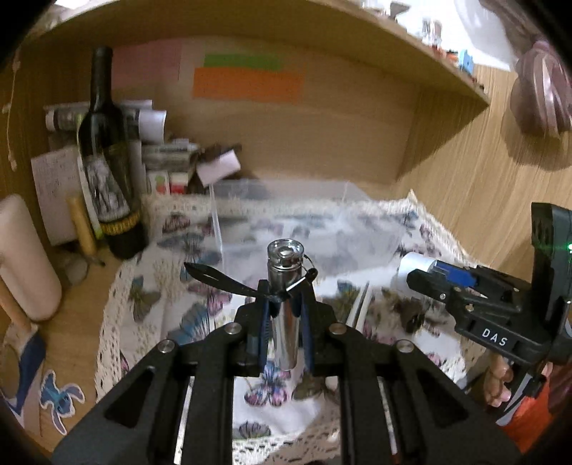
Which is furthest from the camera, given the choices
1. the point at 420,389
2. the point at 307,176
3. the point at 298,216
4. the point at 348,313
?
the point at 307,176

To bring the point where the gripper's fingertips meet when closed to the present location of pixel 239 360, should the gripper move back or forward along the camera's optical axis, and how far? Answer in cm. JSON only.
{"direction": "back", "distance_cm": 6.7}

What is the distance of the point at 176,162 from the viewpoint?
0.913ft

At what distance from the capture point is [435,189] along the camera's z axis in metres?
0.421

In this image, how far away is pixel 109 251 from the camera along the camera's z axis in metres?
0.259

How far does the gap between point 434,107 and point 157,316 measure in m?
0.656

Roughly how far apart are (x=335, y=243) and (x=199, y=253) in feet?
0.594

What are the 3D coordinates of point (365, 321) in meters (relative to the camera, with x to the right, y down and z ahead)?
(0.096, 0.109, 0.239)

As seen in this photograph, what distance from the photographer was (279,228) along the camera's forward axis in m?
0.373

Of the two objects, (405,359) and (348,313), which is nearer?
(405,359)

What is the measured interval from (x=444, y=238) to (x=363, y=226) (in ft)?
0.725

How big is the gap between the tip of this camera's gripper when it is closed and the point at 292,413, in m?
0.123

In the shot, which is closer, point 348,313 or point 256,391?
point 256,391

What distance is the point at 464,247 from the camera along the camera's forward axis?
353mm

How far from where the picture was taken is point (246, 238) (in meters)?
0.336

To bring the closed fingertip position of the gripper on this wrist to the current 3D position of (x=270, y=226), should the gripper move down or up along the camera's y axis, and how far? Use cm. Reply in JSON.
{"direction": "up", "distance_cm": 4.4}

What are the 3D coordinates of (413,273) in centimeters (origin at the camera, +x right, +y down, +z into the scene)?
(10.9, 3.6, 16.5)

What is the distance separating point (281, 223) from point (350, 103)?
0.301 metres

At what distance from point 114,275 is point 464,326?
37.2 cm

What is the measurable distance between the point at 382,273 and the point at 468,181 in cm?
28.5

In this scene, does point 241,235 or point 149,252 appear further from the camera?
point 241,235

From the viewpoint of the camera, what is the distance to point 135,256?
25.7 centimetres

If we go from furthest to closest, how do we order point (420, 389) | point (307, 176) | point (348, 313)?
1. point (307, 176)
2. point (348, 313)
3. point (420, 389)

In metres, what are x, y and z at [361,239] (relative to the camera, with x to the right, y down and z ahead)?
(0.094, 0.011, 0.265)

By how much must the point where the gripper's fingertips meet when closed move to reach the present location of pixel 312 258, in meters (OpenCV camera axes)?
(0.030, -0.004, 0.123)

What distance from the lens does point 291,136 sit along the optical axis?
42.2 centimetres

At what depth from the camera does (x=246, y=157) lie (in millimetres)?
422
